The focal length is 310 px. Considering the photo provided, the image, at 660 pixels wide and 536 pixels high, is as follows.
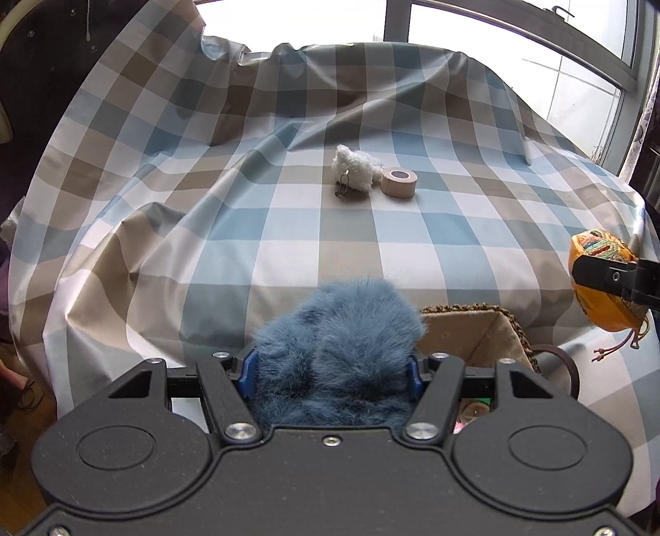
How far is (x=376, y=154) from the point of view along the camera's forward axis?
0.497 m

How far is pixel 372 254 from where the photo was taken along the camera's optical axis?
31.2 centimetres

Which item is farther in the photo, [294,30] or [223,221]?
[294,30]

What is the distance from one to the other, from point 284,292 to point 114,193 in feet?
1.193

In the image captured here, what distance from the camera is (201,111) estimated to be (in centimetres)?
51.7

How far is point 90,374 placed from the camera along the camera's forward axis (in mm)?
137

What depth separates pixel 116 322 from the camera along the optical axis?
21.2cm

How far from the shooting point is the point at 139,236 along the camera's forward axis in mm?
283

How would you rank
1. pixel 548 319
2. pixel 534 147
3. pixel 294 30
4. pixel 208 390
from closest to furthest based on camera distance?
pixel 208 390
pixel 548 319
pixel 534 147
pixel 294 30

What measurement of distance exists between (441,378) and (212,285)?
0.242 m

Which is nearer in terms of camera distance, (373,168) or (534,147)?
(373,168)

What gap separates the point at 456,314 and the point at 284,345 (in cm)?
19.1

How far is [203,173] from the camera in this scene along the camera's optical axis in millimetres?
438

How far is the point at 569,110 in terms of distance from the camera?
1033mm

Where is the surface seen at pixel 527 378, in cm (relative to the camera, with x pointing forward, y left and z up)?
(7.6, -6.0, -3.4)

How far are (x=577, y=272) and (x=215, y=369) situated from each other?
19.1cm

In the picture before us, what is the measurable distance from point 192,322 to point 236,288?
0.171 ft

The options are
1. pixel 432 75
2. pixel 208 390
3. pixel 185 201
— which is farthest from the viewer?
pixel 432 75

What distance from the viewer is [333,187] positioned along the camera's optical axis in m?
0.406

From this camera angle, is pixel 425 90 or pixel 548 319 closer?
pixel 548 319

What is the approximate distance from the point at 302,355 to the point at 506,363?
0.073 metres

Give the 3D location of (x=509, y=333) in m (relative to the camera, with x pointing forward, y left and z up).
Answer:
(0.247, -0.163, -0.060)

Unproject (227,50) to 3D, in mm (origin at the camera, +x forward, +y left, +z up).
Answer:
(500, 220, 457)
